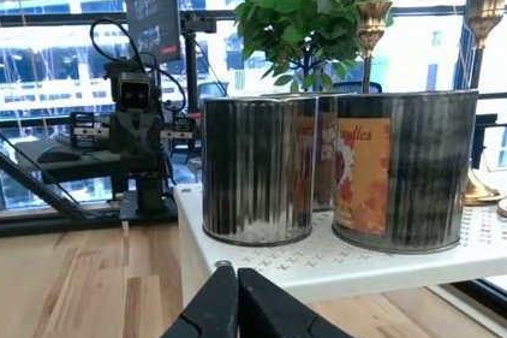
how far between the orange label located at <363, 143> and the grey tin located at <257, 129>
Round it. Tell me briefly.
I'd say 6 cm.
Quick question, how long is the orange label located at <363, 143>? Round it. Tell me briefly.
Approximately 7 cm.
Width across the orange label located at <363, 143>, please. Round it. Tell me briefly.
I'd put it at 3 cm.
